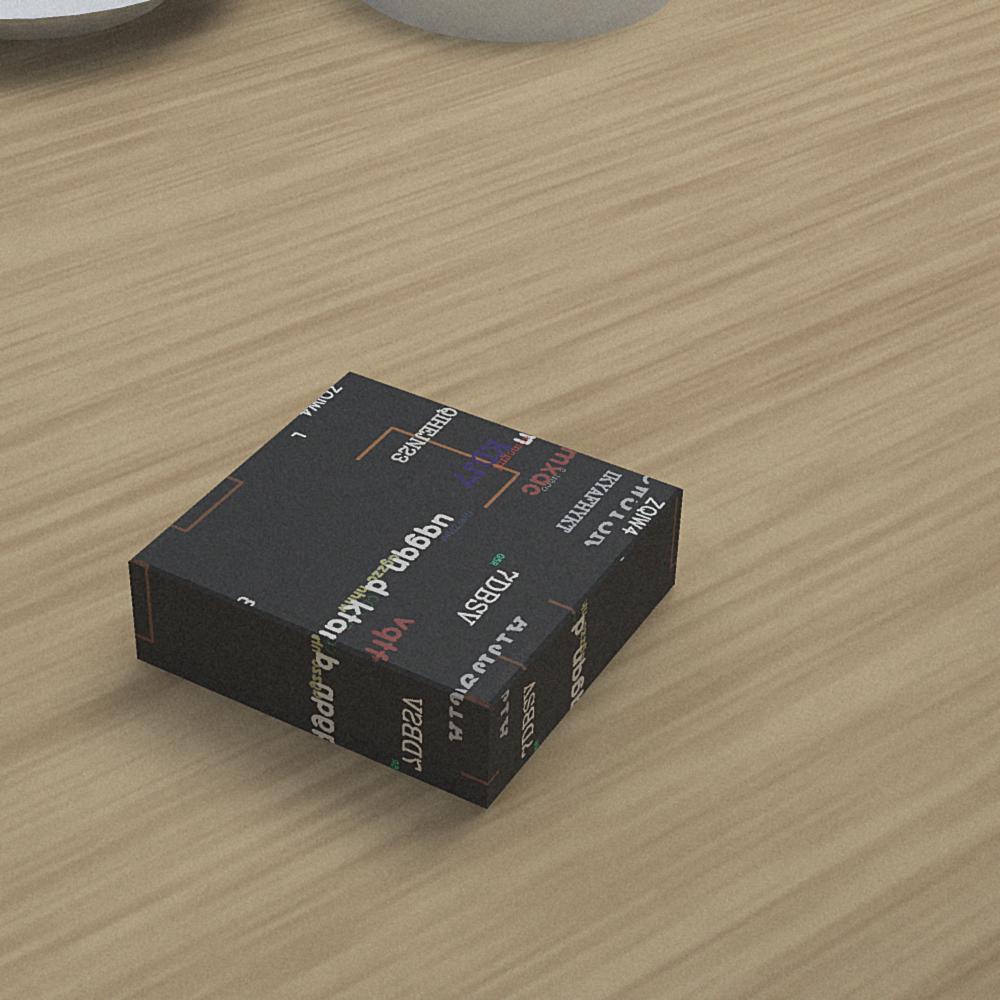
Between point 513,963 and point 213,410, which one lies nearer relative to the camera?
point 513,963

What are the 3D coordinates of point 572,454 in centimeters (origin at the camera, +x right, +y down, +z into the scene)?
(1.5, -1.0, 48.1)

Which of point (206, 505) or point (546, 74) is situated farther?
point (546, 74)

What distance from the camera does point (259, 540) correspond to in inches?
17.91

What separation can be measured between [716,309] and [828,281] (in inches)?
1.33

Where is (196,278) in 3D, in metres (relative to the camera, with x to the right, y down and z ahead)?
(-0.078, -0.057, 0.585)

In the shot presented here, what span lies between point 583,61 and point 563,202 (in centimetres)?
8.7

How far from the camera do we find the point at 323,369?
55.3 cm

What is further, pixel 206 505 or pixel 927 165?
pixel 927 165

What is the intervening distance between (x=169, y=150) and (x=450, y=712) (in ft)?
0.883

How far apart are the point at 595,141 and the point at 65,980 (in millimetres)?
330

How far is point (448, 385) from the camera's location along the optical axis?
21.60 inches

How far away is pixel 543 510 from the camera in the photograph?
18.31 inches

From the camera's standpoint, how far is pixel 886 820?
17.10 inches

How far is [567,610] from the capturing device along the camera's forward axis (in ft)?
1.443

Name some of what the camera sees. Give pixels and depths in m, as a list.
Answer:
- box [409, 583]: 0.445 m

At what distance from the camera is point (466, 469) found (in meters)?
0.476

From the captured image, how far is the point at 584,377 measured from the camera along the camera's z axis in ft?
1.814
